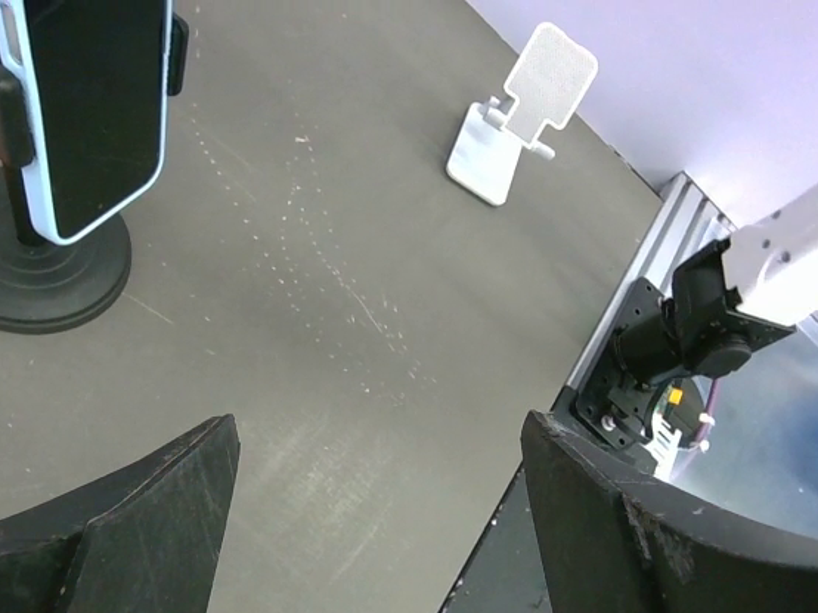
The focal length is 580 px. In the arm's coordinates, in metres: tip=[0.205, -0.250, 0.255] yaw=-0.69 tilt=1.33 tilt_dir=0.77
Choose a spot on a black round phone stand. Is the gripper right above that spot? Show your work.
Black round phone stand: pixel (16, 281)
Spot straight below the gripper: (222, 539)
Offset right in the image ≈ -0.140 m
Offset up in the image ≈ 0.135 m
Image right, in the arm's axes = (cos(yaw), sin(yaw)) = (cos(-0.69), sin(-0.69)) = (0.771, -0.637)
Image up, in the arm's axes = (-sin(yaw), cos(yaw)) = (0.637, 0.771)
Move = offset right · image right + offset up · image up = -0.140 · (0.771, -0.637) + 0.135 · (0.637, 0.771) = (-0.022, 0.193) m
New position = tip + move = (0.205, -0.250) + (-0.022, 0.193) = (0.183, -0.057) m
Length of the move = √((-0.022)² + 0.193²) = 0.194 m
Lined up (within 0.02 m)? 0.194 ≥ 0.02, so no
